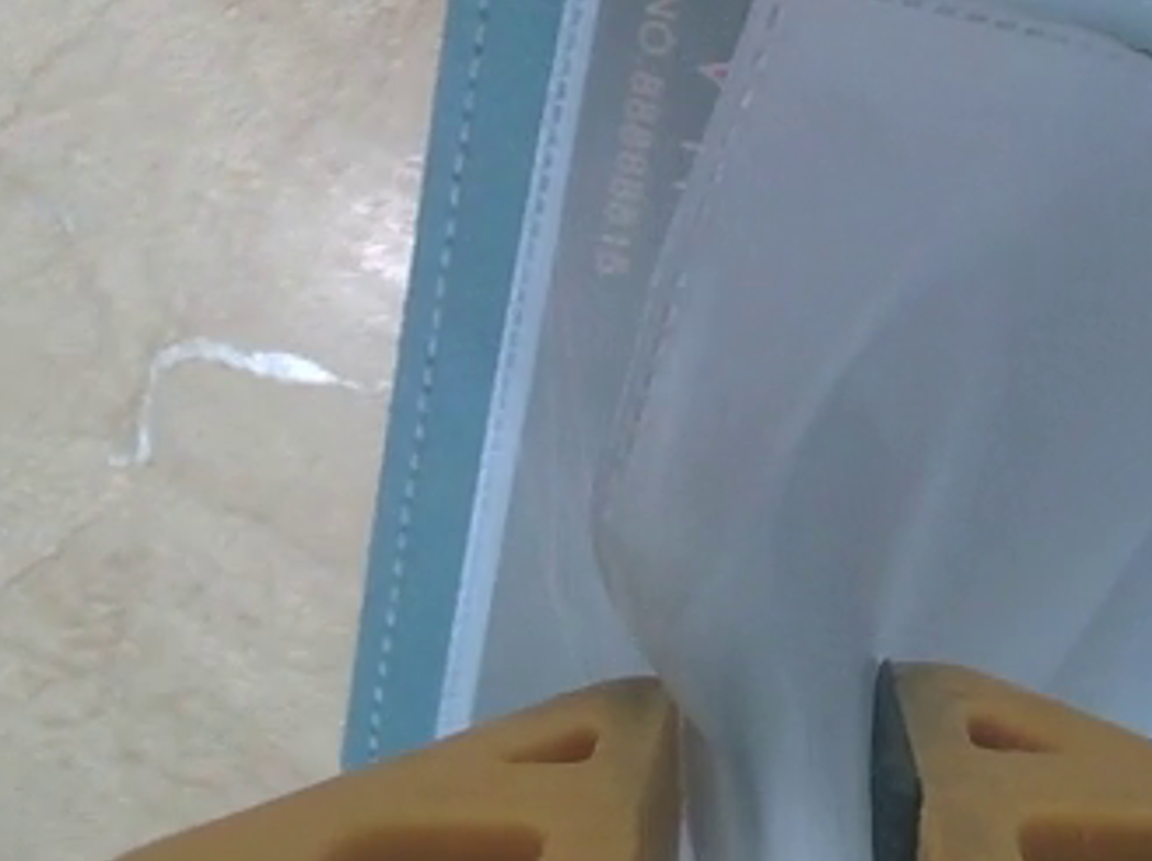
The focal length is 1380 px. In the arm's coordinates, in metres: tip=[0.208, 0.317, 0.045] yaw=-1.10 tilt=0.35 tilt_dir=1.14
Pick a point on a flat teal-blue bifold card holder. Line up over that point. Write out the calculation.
Flat teal-blue bifold card holder: pixel (439, 316)
Spot straight below the gripper: (798, 707)
Offset right in the picture: about -0.041 m
Offset up in the picture: about 0.020 m
Picture right, in the arm's axes = (cos(yaw), sin(yaw)) = (cos(-1.10), sin(-1.10)) = (0.454, -0.891)
Picture up, in the arm's axes = (-sin(yaw), cos(yaw)) = (0.891, 0.454)
Move = offset right * picture right + offset up * picture up = -0.041 * (0.454, -0.891) + 0.020 * (0.891, 0.454) = (-0.001, 0.046) m
New position = tip + move = (0.208, 0.317) + (-0.001, 0.046) = (0.207, 0.363) m
Length of the move = sqrt((-0.001)^2 + 0.046^2) = 0.046 m
Lined up before moving (within 0.02 m)? 0.046 >= 0.02, so no
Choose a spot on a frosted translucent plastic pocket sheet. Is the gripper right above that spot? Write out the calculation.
Frosted translucent plastic pocket sheet: pixel (999, 316)
Spot straight below the gripper: (798, 707)
Offset right in the picture: about 0.012 m
Offset up in the picture: about 0.023 m
Picture right, in the arm's axes = (cos(yaw), sin(yaw)) = (cos(-1.10), sin(-1.10)) = (0.454, -0.891)
Picture up, in the arm's axes = (-sin(yaw), cos(yaw)) = (0.891, 0.454)
Move = offset right * picture right + offset up * picture up = 0.012 * (0.454, -0.891) + 0.023 * (0.891, 0.454) = (0.026, 0.000) m
New position = tip + move = (0.208, 0.317) + (0.026, 0.000) = (0.234, 0.317) m
Length of the move = sqrt(0.026^2 + 0.000^2) = 0.026 m
Lined up (within 0.02 m)? 0.026 >= 0.02, so no
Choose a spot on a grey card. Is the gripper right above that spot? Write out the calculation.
Grey card: pixel (635, 124)
Spot straight below the gripper: (798, 707)
Offset right in the picture: about -0.021 m
Offset up in the picture: about 0.039 m
Picture right, in the arm's axes = (cos(yaw), sin(yaw)) = (cos(-1.10), sin(-1.10)) = (0.454, -0.891)
Picture up, in the arm's axes = (-sin(yaw), cos(yaw)) = (0.891, 0.454)
Move = offset right * picture right + offset up * picture up = -0.021 * (0.454, -0.891) + 0.039 * (0.891, 0.454) = (0.025, 0.036) m
New position = tip + move = (0.208, 0.317) + (0.025, 0.036) = (0.233, 0.353) m
Length of the move = sqrt(0.025^2 + 0.036^2) = 0.044 m
Lined up (within 0.02 m)? 0.044 >= 0.02, so no
